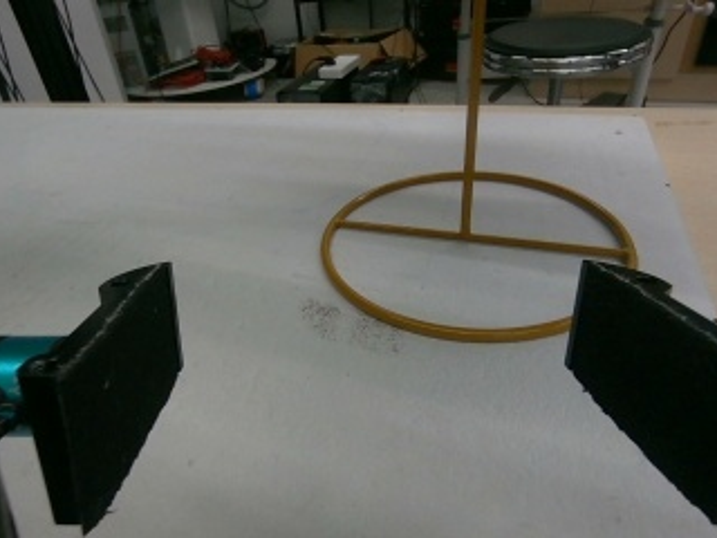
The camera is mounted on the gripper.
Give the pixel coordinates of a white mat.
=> (184, 191)
